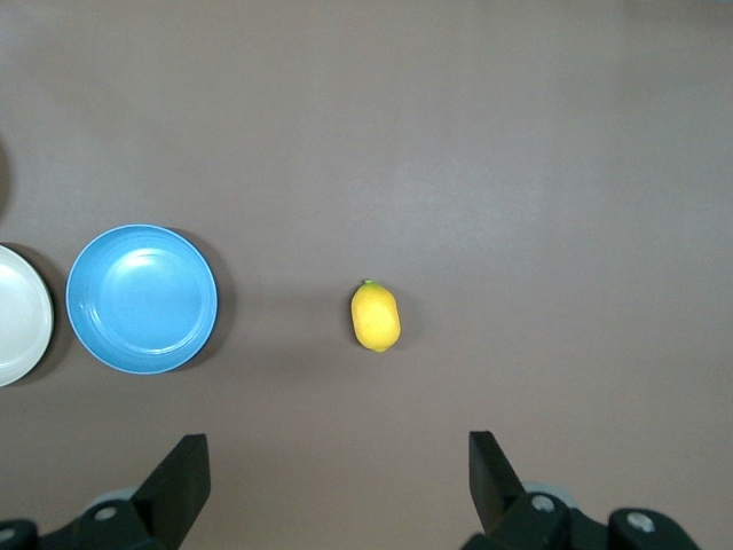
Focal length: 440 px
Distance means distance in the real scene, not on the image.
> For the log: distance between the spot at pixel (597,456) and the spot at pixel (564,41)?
Roughly 56.8 cm
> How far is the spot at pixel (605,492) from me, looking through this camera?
Roughly 62.0 cm
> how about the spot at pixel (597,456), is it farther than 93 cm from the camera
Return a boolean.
False
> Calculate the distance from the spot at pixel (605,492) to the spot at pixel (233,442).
Roughly 52.8 cm
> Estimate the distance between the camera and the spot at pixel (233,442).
Roughly 61.5 cm
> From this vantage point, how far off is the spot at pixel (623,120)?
Roughly 58.7 cm
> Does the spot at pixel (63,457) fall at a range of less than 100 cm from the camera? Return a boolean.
True
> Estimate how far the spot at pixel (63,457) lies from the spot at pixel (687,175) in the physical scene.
Roughly 94.4 cm
